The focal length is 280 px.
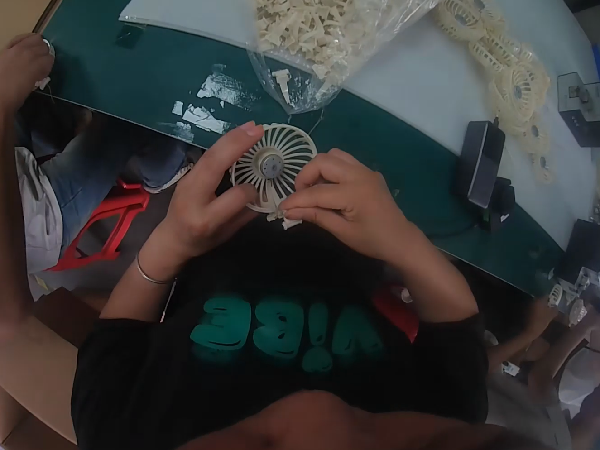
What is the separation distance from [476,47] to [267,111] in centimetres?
36.4

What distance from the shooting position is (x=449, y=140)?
379mm

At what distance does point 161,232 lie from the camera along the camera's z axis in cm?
27.1

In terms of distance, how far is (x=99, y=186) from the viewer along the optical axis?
1.572 ft

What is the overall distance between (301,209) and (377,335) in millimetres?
146

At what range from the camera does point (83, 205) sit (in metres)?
0.47

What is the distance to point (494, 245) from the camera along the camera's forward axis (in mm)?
416

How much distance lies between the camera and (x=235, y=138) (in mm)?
221

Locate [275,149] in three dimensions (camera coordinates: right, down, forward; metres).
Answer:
(-0.024, -0.077, 0.275)

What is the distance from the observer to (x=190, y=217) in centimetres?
23.0

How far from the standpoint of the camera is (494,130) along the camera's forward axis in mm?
331

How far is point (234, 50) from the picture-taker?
306 mm

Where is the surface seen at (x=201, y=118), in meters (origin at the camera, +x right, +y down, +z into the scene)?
(-0.123, -0.135, 0.318)

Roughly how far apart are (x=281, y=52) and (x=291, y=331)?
33.0 cm

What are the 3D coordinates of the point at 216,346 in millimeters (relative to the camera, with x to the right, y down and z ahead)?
(-72, 110, 225)
